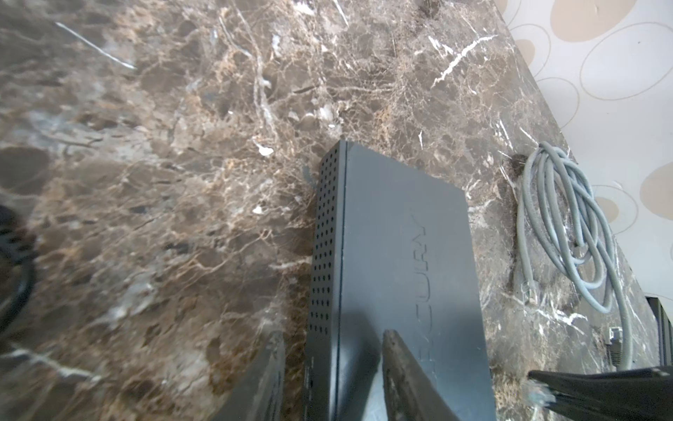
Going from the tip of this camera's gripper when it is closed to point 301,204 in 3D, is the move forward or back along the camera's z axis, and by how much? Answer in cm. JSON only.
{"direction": "forward", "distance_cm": 3.5}

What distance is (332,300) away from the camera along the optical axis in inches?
3.76

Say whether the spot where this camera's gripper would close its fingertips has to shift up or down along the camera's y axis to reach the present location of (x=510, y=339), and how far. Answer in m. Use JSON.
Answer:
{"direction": "down", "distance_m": 0.046}

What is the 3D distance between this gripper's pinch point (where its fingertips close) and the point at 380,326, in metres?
0.022

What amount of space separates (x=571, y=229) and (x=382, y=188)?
0.344m

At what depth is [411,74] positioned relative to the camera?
22.0 cm

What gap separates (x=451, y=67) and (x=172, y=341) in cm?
32.9

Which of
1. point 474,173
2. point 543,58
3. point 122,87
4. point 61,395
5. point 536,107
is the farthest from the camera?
point 543,58

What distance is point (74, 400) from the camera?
72 mm

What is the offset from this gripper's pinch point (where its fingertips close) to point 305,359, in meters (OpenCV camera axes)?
(-0.012, 0.010, 0.010)

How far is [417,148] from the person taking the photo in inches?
7.65

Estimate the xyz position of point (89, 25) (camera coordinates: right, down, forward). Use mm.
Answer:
(-104, -74, 101)

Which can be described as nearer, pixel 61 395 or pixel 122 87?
pixel 61 395

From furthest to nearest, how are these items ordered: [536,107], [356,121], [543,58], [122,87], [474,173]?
1. [543,58]
2. [536,107]
3. [474,173]
4. [356,121]
5. [122,87]

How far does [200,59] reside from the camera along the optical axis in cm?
12.2

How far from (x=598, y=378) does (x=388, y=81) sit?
0.232 metres

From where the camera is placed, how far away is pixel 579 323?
25.8 cm

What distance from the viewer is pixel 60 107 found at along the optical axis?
8.9 centimetres

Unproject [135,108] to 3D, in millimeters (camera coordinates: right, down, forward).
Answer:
(-85, -41, 101)

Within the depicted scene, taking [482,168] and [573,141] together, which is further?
[573,141]

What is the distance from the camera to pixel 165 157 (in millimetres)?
102

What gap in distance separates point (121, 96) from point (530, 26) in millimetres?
659

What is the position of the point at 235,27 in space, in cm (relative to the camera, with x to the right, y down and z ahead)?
(-5.7, -9.9, 13.7)

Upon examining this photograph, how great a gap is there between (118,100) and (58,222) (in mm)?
51

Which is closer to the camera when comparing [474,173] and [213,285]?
[213,285]

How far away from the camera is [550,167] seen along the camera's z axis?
0.261 m

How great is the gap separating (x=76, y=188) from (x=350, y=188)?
10.5cm
